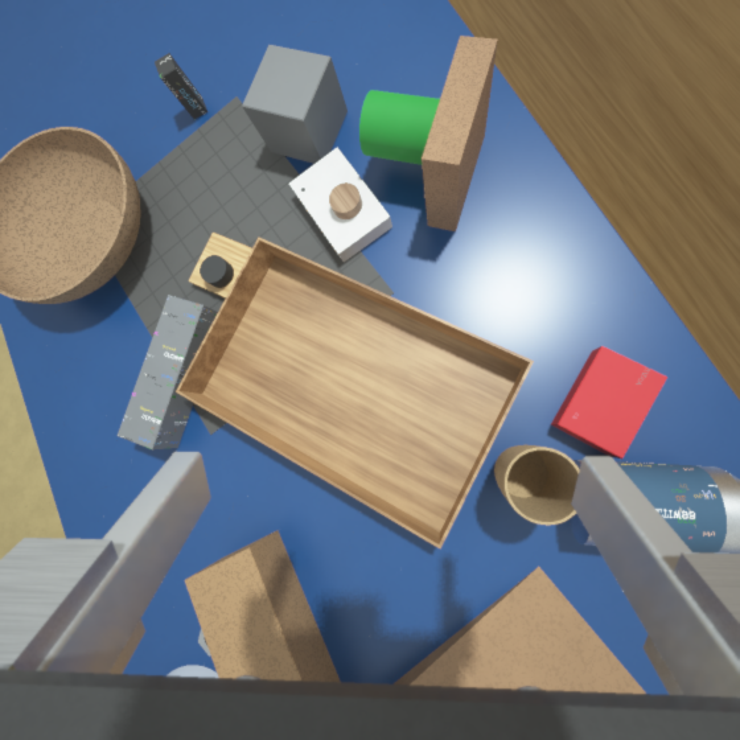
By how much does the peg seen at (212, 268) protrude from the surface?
about 1.5 cm
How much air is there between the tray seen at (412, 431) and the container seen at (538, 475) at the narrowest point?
about 1.0 cm
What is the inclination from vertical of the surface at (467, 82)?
about 90 degrees
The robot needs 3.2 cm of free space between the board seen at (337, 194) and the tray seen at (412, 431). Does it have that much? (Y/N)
N
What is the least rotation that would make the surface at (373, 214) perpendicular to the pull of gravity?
about 0 degrees
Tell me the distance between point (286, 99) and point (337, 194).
about 8.8 cm
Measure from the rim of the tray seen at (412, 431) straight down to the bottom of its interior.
about 3.5 cm
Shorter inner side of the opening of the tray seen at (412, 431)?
about 15.0 cm
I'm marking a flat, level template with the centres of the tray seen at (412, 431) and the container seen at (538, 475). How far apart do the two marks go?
about 16.0 cm
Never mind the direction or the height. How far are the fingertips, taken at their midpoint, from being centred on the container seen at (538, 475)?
about 7.9 cm
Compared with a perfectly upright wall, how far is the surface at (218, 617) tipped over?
about 90 degrees
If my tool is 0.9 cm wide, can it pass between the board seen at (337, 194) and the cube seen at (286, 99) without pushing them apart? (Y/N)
N
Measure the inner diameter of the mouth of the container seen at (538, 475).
about 4.4 cm
